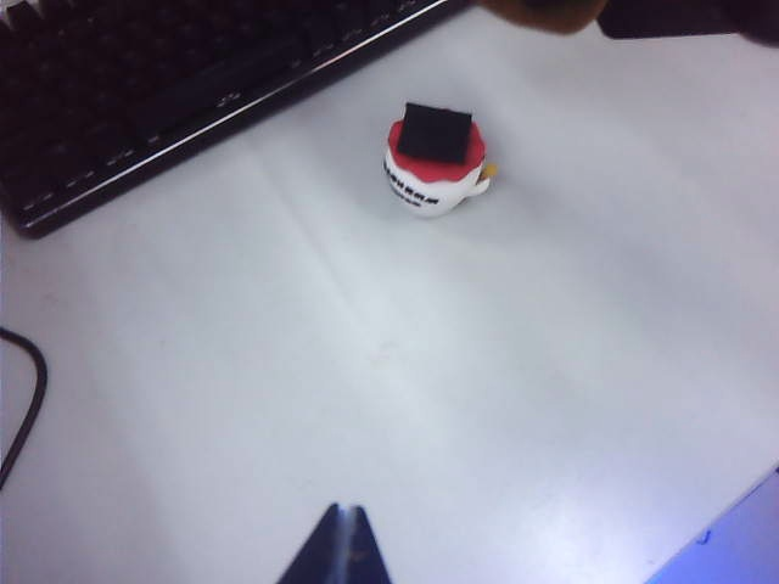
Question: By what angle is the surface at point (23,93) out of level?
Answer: ~8 deg

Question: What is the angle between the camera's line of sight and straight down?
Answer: ~30 deg

